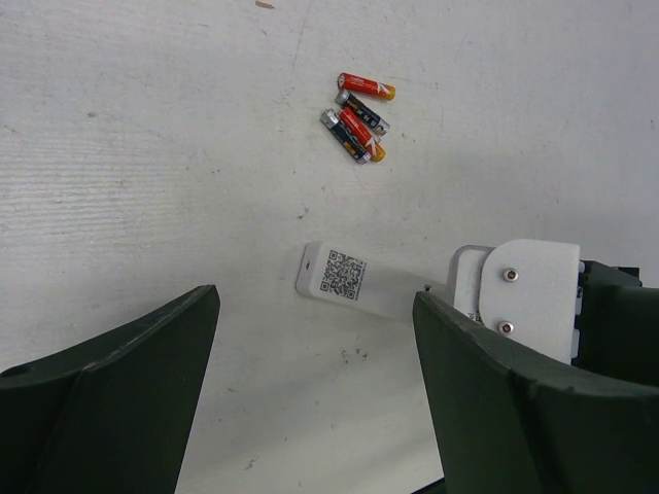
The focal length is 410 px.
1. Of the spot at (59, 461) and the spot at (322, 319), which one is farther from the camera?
The spot at (322, 319), it's more distant.
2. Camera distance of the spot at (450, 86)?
It's 0.326 m away.
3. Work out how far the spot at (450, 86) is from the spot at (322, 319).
Around 0.214 m, point to point.
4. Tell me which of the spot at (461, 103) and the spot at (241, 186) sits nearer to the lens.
It's the spot at (241, 186).
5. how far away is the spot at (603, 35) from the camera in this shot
It's about 0.448 m away.
